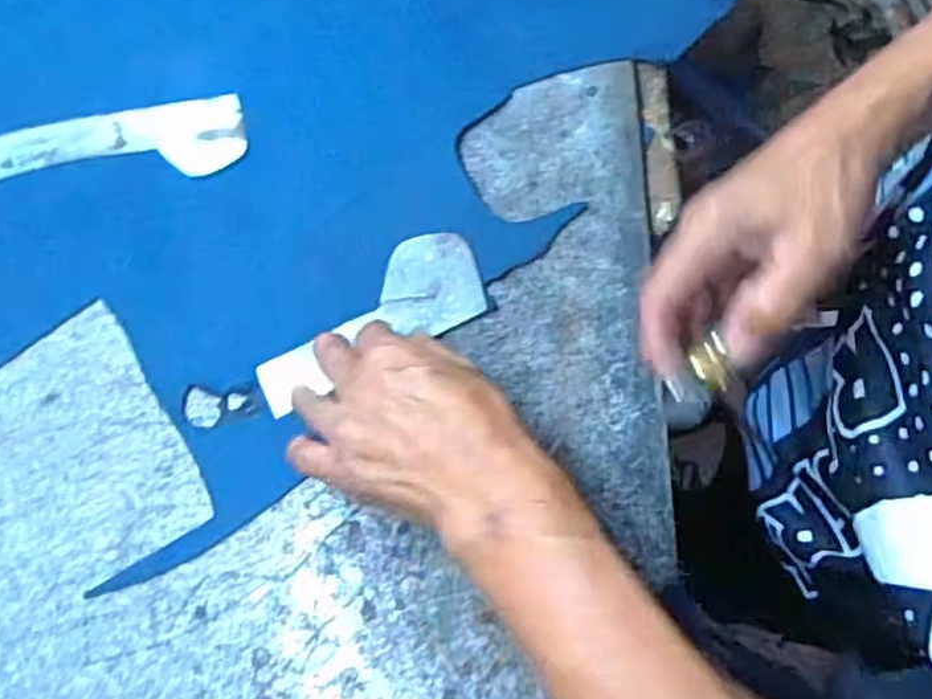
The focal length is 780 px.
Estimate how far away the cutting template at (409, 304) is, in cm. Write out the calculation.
Endpoints: (255, 372), (475, 260)
Real span ≈ 14.6 cm
Span in pixels = √((475 - 255)² + (372 - 260)²) = 247 px
Depth = focal length × real span / span in pixels = 780 × 14.6 / 247 = 46.1 cm
